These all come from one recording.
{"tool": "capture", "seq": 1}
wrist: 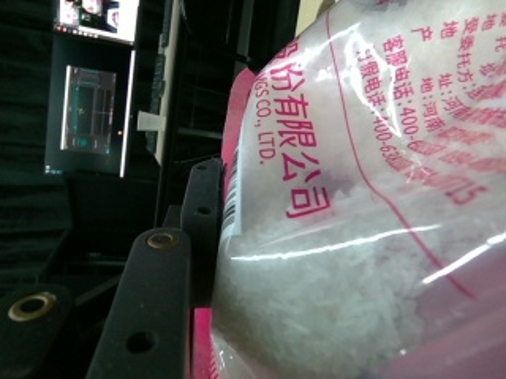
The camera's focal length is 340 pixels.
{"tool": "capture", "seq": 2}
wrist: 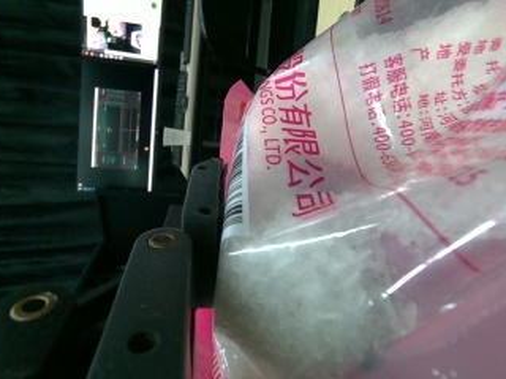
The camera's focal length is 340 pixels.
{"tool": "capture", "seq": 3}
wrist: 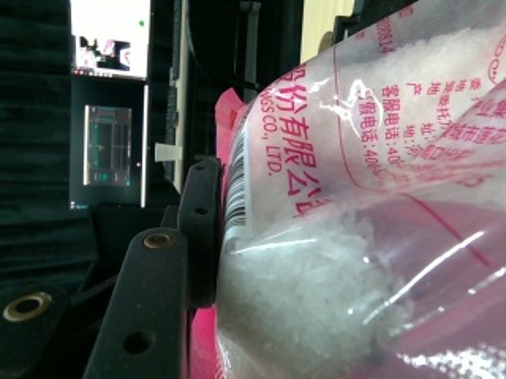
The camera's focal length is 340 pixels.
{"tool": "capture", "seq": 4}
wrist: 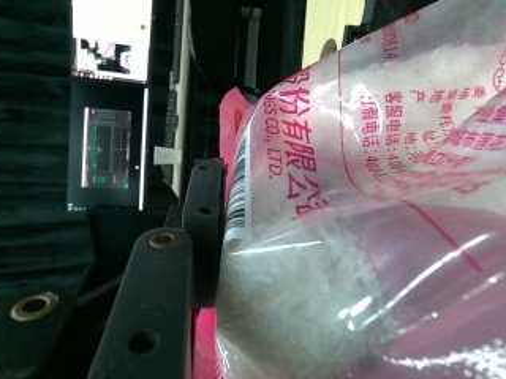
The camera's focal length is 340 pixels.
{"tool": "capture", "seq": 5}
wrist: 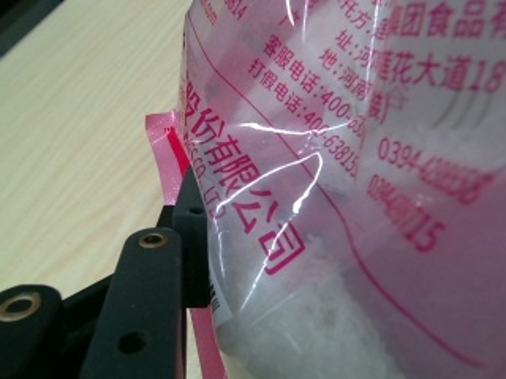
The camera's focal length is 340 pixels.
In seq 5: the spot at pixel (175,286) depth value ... 0.06 metres.
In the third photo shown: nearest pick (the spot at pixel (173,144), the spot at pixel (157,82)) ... The spot at pixel (173,144).
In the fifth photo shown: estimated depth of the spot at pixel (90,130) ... 0.26 metres.
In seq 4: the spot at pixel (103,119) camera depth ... 1.64 metres.
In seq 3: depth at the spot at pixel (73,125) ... 1.60 metres.
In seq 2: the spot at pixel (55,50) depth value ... 1.80 metres.
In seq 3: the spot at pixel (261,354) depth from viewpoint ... 0.07 metres.
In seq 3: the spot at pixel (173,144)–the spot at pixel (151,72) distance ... 0.51 metres.
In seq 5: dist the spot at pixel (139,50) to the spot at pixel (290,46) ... 0.22 metres.
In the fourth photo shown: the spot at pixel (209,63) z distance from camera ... 1.13 metres.
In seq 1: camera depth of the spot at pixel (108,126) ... 1.61 metres.
